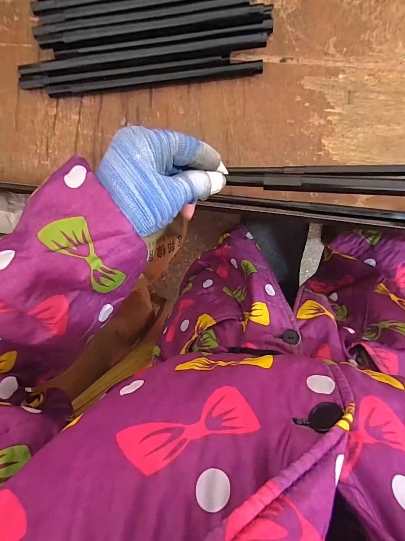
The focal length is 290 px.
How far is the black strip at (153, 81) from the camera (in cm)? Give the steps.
Endpoints: (46, 93), (263, 66)
True size ~ 23.2 cm
Size in the image = sqrt((263 - 46)**2 + (93 - 66)**2) = 219 px
Distance = focal length * true size / size in the image = 290 * 23.2 / 219 = 30.7 cm
